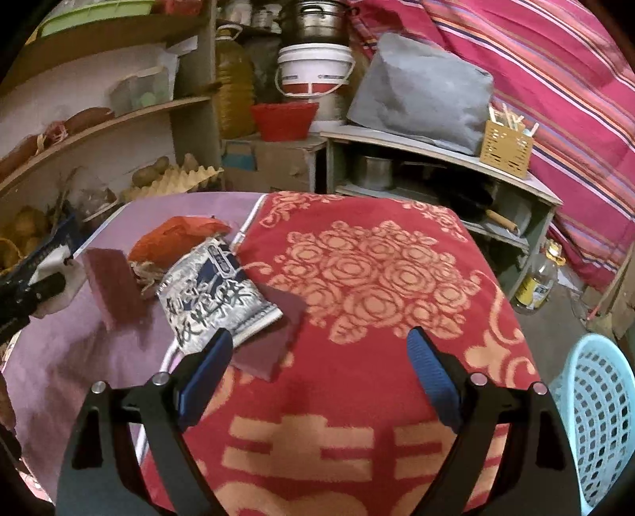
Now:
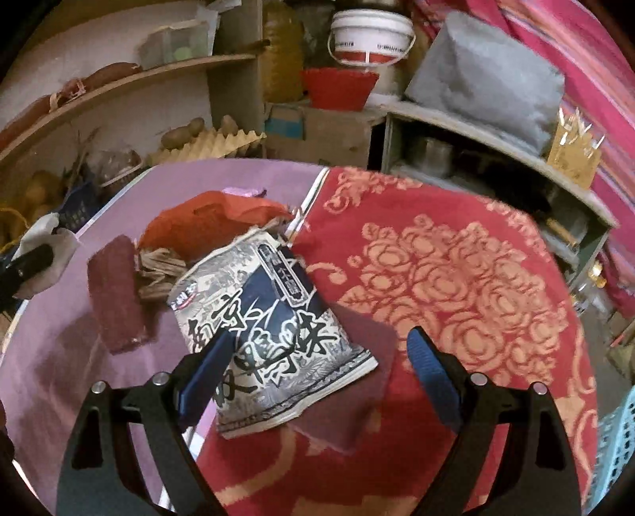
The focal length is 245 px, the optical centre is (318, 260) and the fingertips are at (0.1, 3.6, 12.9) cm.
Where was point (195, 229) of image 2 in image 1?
[166, 245]
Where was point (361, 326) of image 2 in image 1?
[276, 295]
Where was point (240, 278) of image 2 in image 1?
[196, 268]
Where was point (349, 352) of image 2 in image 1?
[259, 304]
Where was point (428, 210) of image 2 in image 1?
[347, 216]
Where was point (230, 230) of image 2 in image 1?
[190, 243]
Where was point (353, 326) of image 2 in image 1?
[271, 295]
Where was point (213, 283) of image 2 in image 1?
[181, 274]
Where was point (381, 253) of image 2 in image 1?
[301, 251]
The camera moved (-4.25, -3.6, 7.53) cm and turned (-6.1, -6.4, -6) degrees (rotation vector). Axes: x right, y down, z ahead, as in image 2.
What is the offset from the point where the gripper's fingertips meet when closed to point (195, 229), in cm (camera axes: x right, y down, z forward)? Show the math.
Same point in image 1: (166, 245)
Lens distortion: too large to triangulate
Depth: about 16.3 cm
Right of the camera: about -9.1 cm
Down from the camera: about -2.3 cm
From the fingertips = (right, down, depth) - fingertips = (-9.1, -2.3, 16.3) - (0.1, 3.6, 12.9) = (-9.2, -5.9, 3.4) cm
Between the fingers? no
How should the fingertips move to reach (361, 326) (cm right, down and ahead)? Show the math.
Same point in image 1: (276, 295)
Lens distortion: small
Without the rotation = (276, 295) rotated by (6.1, 6.4, 6) degrees = (302, 265)
Parallax in y = 265 - 326 = -61 px
Pixels from centre = 265 - 260 = 5 px
Depth = (focal length * move down - pixels from centre * move ahead) / parallax = (245 * (-3.6) - 5 * 7.53) / (-61) = (-882 - 37.65) / (-61) = -919.65 / (-61) = 15.1 cm
Right of the camera = (x - centre x) * depth / focal length = (361 - 318) * 15.1 / 245 = 2.7 cm
Down from the camera = (y - centre y) * depth / focal length = (326 - 260) * 15.1 / 245 = 4.1 cm
From the fingertips = (right, down, depth) - fingertips = (2.7, 4.1, 15.1) - (0.1, 3.6, 12.9) = (2.6, 0.5, 2.2) cm
Between the fingers? no
